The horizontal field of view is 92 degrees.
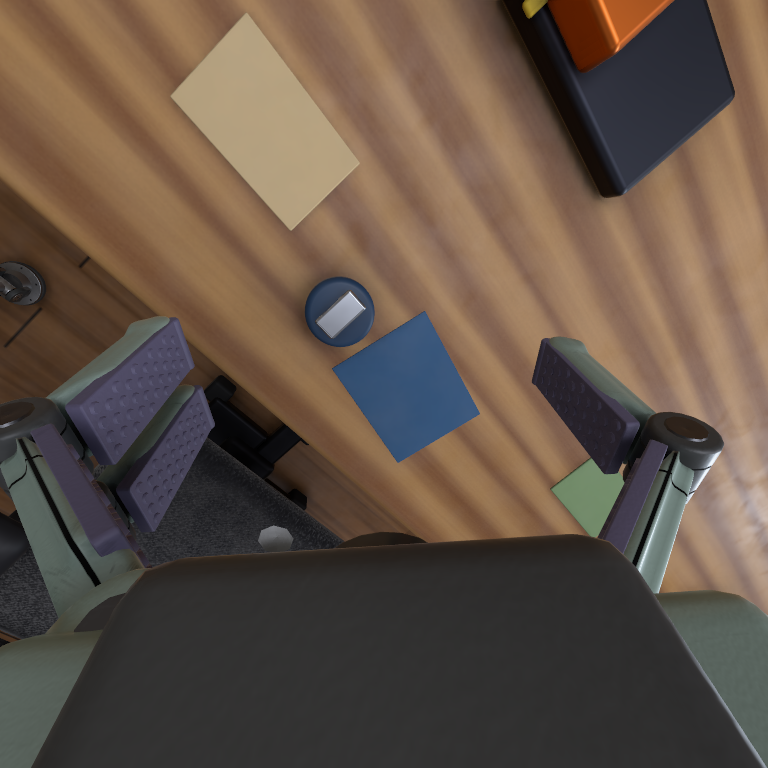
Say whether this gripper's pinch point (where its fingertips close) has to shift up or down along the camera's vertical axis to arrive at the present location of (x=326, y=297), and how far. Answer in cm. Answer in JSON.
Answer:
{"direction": "up", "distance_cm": 4.7}

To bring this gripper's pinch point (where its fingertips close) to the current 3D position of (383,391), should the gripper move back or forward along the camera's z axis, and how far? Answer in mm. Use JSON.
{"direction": "forward", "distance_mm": 151}

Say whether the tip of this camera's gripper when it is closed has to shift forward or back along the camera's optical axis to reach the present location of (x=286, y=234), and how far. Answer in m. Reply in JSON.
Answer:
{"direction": "forward", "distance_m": 0.104}

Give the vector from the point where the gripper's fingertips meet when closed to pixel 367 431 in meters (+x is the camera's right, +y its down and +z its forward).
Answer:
(-0.008, 0.044, 0.163)

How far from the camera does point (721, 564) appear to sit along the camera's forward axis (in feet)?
1.406

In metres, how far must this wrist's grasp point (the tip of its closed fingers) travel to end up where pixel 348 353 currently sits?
0.140

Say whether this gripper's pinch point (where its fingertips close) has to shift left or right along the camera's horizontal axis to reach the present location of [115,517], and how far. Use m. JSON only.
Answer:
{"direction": "left", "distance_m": 0.038}

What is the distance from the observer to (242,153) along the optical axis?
0.216 metres

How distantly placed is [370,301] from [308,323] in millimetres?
41

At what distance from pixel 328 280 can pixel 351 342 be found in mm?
41

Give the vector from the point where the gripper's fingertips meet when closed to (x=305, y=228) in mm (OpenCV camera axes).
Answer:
(-45, -94, 104)

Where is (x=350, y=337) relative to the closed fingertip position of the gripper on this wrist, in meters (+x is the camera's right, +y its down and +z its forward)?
(-0.016, -0.024, 0.103)

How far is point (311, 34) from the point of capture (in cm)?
20.3

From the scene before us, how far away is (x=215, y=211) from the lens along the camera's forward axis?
0.226 m

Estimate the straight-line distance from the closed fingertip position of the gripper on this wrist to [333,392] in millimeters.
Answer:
151

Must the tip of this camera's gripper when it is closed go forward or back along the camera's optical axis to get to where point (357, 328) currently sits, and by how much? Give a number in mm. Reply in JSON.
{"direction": "forward", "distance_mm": 102}

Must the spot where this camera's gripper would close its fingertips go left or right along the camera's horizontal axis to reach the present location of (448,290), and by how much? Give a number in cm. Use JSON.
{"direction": "right", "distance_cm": 5.1}

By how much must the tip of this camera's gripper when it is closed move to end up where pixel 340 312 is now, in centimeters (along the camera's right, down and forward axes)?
(-2.2, -3.8, 9.3)

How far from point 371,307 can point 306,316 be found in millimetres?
41

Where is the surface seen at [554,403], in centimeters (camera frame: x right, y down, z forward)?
(5.6, 0.6, 12.2)
